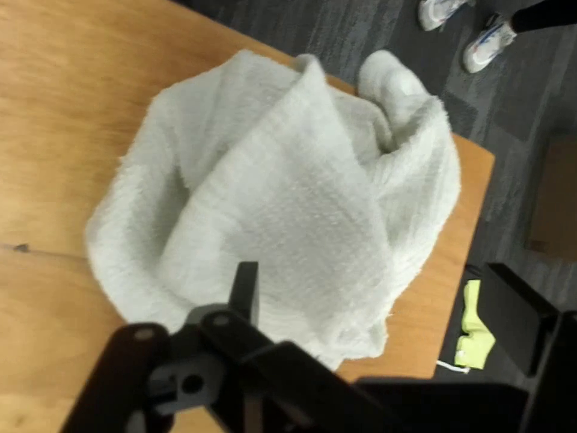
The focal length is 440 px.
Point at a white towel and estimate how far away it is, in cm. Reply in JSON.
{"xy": [290, 175], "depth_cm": 20.7}
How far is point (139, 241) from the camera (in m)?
0.215
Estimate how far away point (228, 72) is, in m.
0.212
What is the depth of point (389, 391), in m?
0.091
